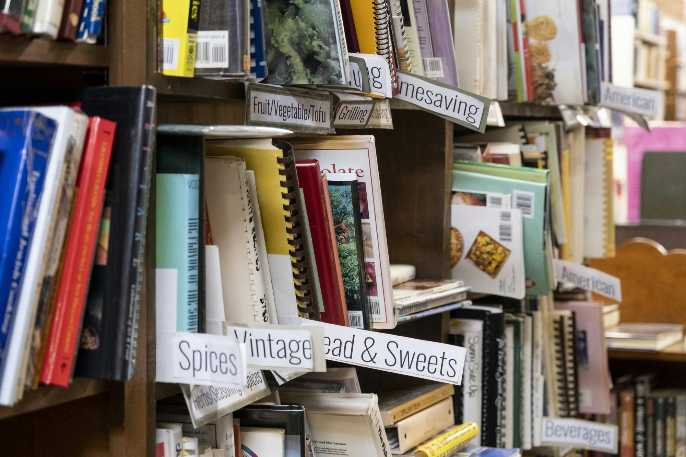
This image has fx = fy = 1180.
Estimate how far the white book cover @ (371, 211) lies from the pink book cover @ (590, 356) in the physical scene. -> The distance is about 3.3 ft.
The pink book cover @ (590, 356) length? -> 0.8 ft.
Which has more distance from the camera: the hardcover book @ (125, 232) or the spiral-bound cookbook @ (278, 221)? -> The spiral-bound cookbook.
